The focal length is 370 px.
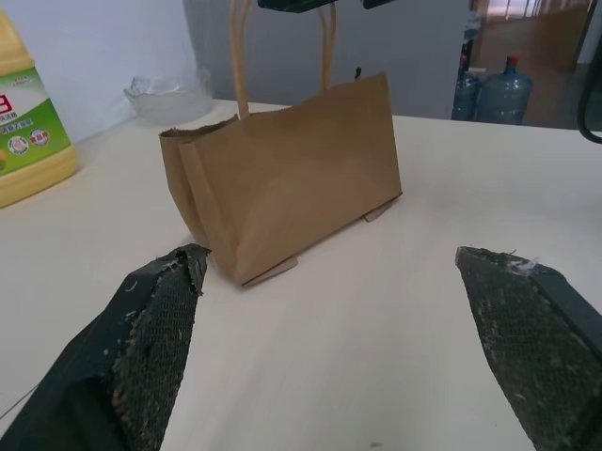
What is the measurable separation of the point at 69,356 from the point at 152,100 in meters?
0.685

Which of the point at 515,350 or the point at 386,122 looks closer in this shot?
the point at 515,350

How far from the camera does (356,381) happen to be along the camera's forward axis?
243 mm

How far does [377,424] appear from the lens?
219mm

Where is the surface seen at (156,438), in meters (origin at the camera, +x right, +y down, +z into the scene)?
(-0.028, 0.041, 0.070)

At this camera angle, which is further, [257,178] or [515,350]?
[257,178]

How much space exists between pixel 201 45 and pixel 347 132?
672mm

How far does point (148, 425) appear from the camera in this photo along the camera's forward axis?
6.7 cm

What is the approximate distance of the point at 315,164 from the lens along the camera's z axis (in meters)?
0.316

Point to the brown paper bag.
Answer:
(292,178)

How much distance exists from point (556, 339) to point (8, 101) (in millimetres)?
582

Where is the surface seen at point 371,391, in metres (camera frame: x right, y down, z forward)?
(0.044, 0.105, 0.237)

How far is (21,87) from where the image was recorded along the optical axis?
456mm

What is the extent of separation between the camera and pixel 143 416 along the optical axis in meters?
0.065

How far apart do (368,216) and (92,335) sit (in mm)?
341

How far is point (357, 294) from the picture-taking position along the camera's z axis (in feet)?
1.006

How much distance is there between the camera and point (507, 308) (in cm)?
7.9

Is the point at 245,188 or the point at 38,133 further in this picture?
the point at 38,133
